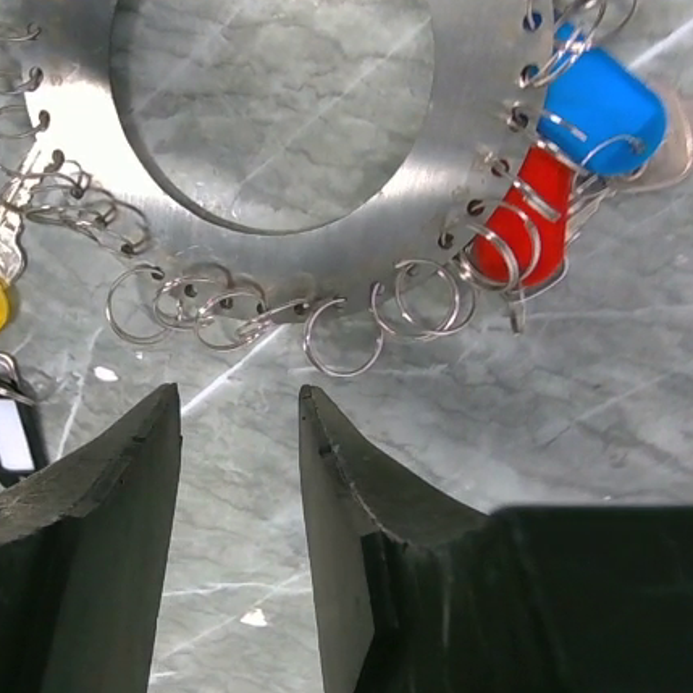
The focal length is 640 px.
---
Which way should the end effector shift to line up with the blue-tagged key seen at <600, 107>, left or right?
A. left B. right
B
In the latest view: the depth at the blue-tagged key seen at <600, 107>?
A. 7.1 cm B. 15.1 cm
B
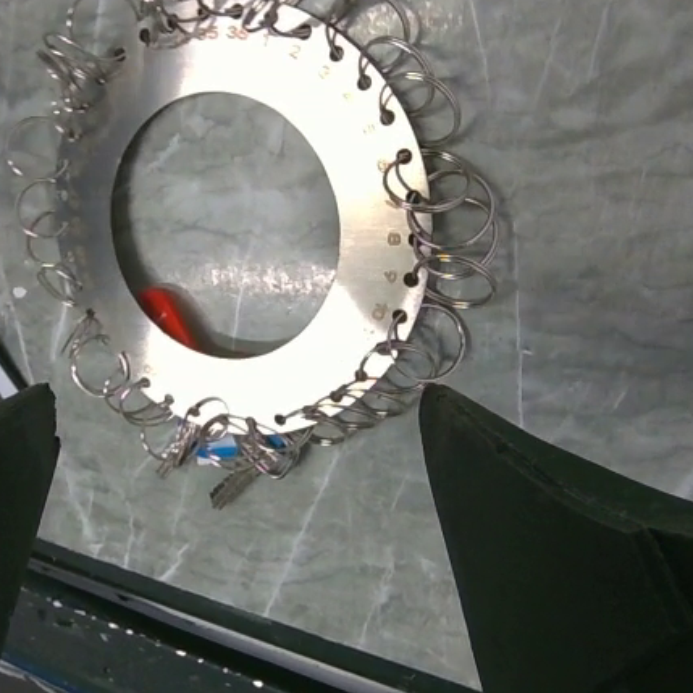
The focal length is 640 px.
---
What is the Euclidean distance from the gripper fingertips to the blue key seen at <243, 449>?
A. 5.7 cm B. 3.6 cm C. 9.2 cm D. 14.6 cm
C
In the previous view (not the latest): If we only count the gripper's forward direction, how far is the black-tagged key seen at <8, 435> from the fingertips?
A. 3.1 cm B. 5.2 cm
A
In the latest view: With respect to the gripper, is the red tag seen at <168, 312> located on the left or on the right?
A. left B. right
A
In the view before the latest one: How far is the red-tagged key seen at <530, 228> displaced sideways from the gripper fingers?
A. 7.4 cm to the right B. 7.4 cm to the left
A
